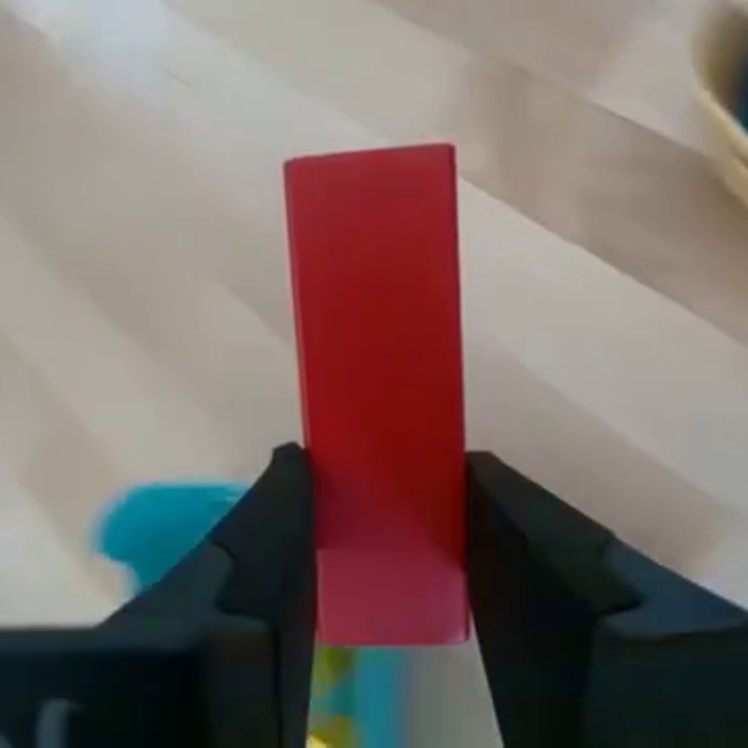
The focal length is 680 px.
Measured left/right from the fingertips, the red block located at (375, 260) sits 3 millimeters to the left.
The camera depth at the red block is 95 millimeters.
